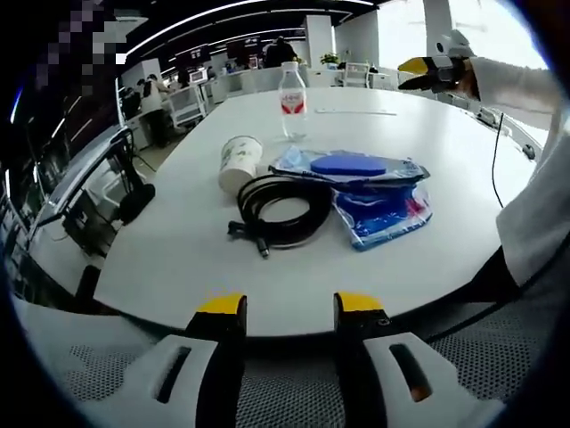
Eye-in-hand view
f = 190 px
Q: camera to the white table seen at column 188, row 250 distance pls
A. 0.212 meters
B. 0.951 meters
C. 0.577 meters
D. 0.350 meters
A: A
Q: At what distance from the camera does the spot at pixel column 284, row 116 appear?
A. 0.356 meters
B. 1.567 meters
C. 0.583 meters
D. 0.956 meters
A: A
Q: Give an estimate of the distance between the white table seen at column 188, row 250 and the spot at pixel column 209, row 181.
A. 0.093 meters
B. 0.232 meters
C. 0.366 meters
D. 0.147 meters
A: D
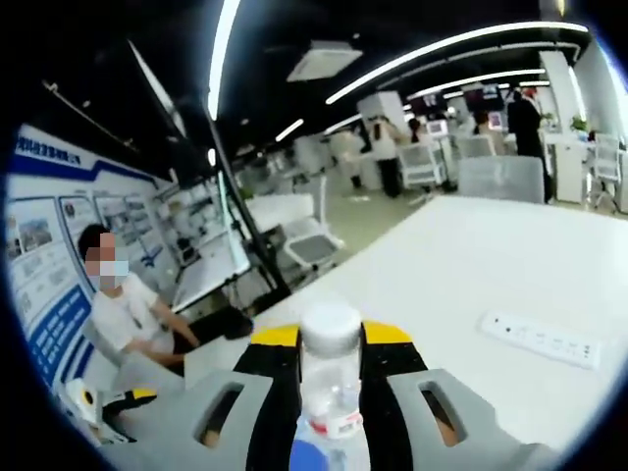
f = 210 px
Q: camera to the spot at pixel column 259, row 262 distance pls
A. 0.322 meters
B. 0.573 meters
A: B
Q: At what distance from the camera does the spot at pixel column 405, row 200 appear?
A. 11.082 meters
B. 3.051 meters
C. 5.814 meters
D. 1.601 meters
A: B
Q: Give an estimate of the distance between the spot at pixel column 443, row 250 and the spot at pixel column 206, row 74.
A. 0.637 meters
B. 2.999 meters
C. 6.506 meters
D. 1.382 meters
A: B
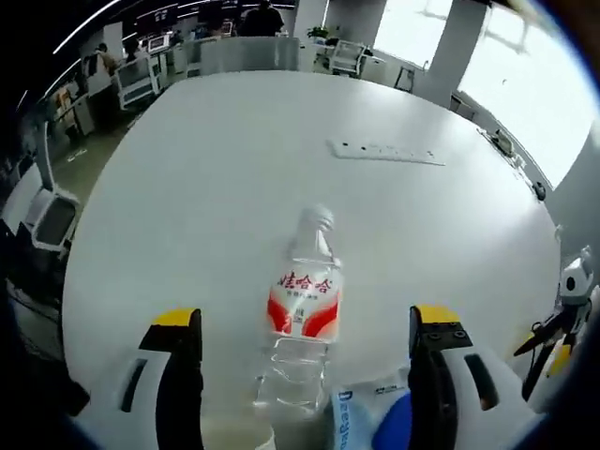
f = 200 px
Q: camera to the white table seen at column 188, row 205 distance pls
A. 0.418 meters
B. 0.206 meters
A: B
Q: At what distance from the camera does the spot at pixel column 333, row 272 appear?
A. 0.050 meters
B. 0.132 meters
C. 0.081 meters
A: B
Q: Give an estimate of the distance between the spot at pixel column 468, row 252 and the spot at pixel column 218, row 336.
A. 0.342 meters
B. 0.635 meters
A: A
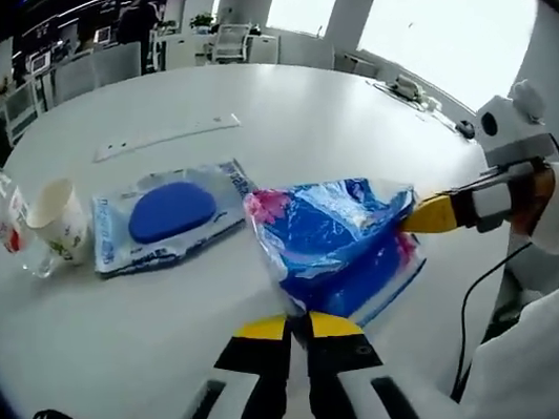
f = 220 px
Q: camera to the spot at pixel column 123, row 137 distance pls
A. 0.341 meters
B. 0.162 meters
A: A
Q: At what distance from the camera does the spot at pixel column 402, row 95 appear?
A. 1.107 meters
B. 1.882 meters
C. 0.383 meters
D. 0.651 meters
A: A
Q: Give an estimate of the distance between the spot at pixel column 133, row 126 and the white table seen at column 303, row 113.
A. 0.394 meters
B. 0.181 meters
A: A
